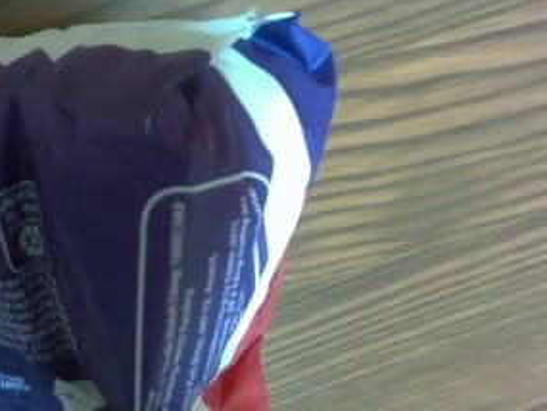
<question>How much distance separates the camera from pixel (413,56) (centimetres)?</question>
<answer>~20 cm</answer>
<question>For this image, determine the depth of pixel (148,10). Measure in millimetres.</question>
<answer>~166 mm</answer>
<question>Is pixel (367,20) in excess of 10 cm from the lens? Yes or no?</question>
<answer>yes</answer>
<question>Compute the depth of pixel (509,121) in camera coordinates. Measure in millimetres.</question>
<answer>~226 mm</answer>
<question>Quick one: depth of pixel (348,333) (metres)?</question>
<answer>~0.23 m</answer>
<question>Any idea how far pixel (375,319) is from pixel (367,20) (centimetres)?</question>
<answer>~11 cm</answer>
